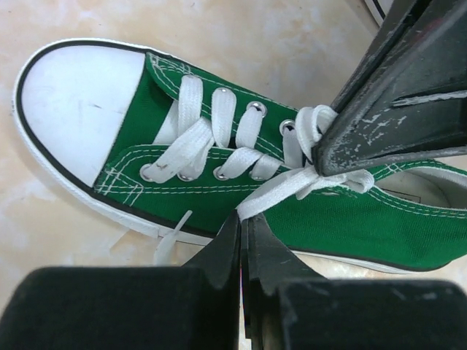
Prompt: Suppose you tipped the photo onto its side so its top edge faced right. Which of the white toe cap at (83, 78) or the green sneaker would sit nearer the left edge?
(1) the white toe cap
(2) the green sneaker
Response: 2

Prompt: In a Ken Burns effect going from the white toe cap at (83, 78) to the green sneaker, does the view drift left or right?
(1) left
(2) right
Response: 2

Prompt: With scissors working down from the picture's top, which of the green sneaker or the white toe cap at (83, 78) do they reach first?
(1) the green sneaker
(2) the white toe cap
Response: 2

Prompt: If the gripper were lined up over the white toe cap at (83, 78) but meant to reach the green sneaker, which way should it shift in the image, right or left?
(1) left
(2) right
Response: 2

